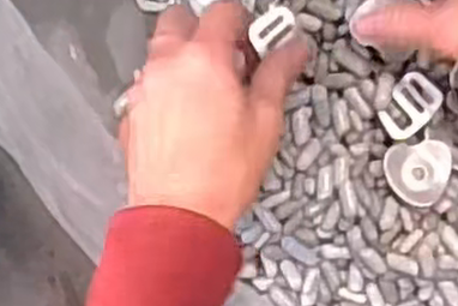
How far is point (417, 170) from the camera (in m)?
0.438
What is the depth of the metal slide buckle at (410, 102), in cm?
44.3
